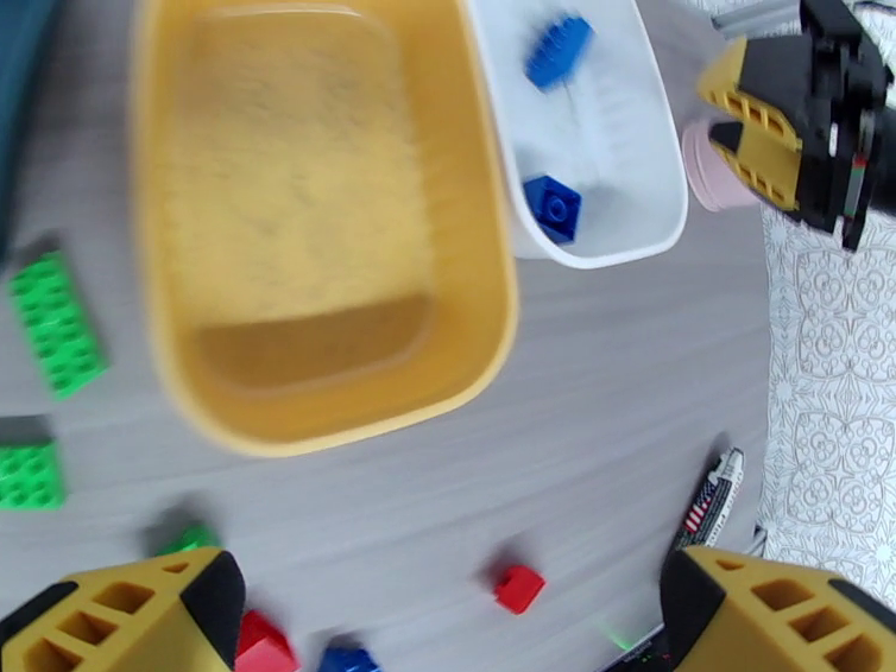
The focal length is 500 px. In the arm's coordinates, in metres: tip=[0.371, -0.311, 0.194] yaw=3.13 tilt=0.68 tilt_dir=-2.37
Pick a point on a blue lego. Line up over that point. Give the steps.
Blue lego: pixel (554, 204)
Going straight down, the gripper lands at: (263, 437)
Offset right in the image ≈ 0.156 m
Offset up in the image ≈ 0.133 m
Image right, in the arm's axes = (cos(yaw), sin(yaw)) = (cos(3.13), sin(3.13)) = (-1.000, 0.012)
Image up, in the arm's axes = (-sin(yaw), cos(yaw)) = (-0.012, -1.000)
Move = offset right × image right + offset up × image up = 0.156 × (-1.000, 0.012) + 0.133 × (-0.012, -1.000) = (-0.158, -0.131) m
New position = tip + move = (0.371, -0.311) + (-0.158, -0.131) = (0.213, -0.442) m
Distance to move = √((-0.158)² + (-0.131)²) = 0.205 m
Already lined up (within 0.02 m)? 0.205 ≥ 0.02, so no
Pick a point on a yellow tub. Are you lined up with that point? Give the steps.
Yellow tub: pixel (329, 281)
Going straight down, the gripper lands at: (263, 437)
Offset right in the image ≈ 0.035 m
Offset up in the image ≈ 0.081 m
Image right, in the arm's axes = (cos(yaw), sin(yaw)) = (cos(3.13), sin(3.13)) = (-1.000, 0.012)
Image up, in the arm's axes = (-sin(yaw), cos(yaw)) = (-0.012, -1.000)
Move = offset right × image right + offset up × image up = 0.035 × (-1.000, 0.012) + 0.081 × (-0.012, -1.000) = (-0.036, -0.081) m
New position = tip + move = (0.371, -0.311) + (-0.036, -0.081) = (0.335, -0.392) m
Distance to move = √((-0.036)² + (-0.081)²) = 0.089 m
Lined up (within 0.02 m)? 0.089 ≥ 0.02, so no
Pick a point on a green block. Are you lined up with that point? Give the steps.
Green block: pixel (62, 342)
Going straight down, the gripper lands at: (263, 437)
Offset right in the image ≈ -0.105 m
Offset up in the image ≈ 0.050 m
Image right, in the arm's axes = (cos(yaw), sin(yaw)) = (cos(3.13), sin(3.13)) = (-1.000, 0.012)
Image up, in the arm's axes = (-sin(yaw), cos(yaw)) = (-0.012, -1.000)
Move = offset right × image right + offset up × image up = -0.105 × (-1.000, 0.012) + 0.050 × (-0.012, -1.000) = (0.104, -0.051) m
New position = tip + move = (0.371, -0.311) + (0.104, -0.051) = (0.475, -0.362) m
Distance to move = √(0.104² + (-0.051)²) = 0.116 m
Lined up (within 0.02 m)? 0.116 ≥ 0.02, so no
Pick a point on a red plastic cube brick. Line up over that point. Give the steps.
Red plastic cube brick: pixel (521, 584)
Going straight down, the gripper lands at: (263, 437)
Offset right in the image ≈ 0.158 m
Offset up in the image ≈ -0.113 m
Image right, in the arm's axes = (cos(yaw), sin(yaw)) = (cos(3.13), sin(3.13)) = (-1.000, 0.012)
Image up, in the arm's axes = (-sin(yaw), cos(yaw)) = (-0.012, -1.000)
Move = offset right × image right + offset up × image up = 0.158 × (-1.000, 0.012) + (-0.113) × (-0.012, -1.000) = (-0.157, 0.115) m
New position = tip + move = (0.371, -0.311) + (-0.157, 0.115) = (0.214, -0.196) m
Distance to move = √((-0.157)² + 0.115²) = 0.195 m
Already lined up (within 0.02 m)? 0.195 ≥ 0.02, so no
